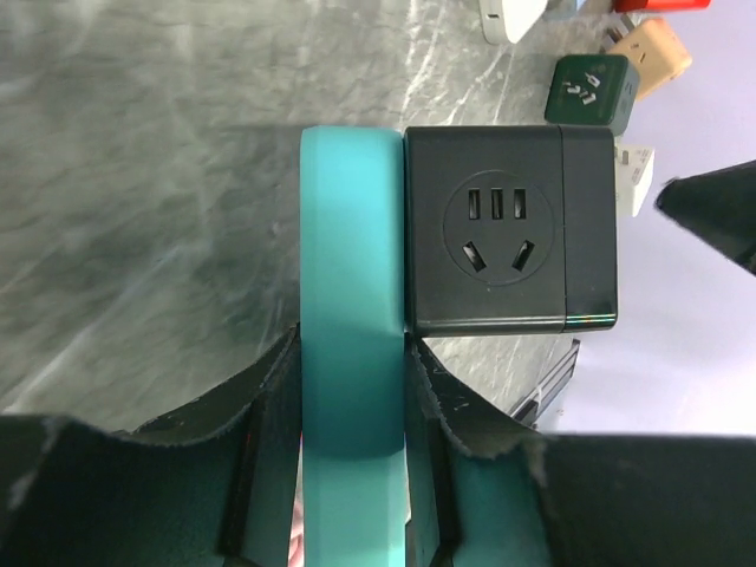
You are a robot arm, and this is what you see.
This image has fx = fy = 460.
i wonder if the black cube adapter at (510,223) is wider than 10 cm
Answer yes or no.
No

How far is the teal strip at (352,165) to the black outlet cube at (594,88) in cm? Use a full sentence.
The estimated distance from the black outlet cube at (594,88) to the teal strip at (352,165) is 33.5 cm.

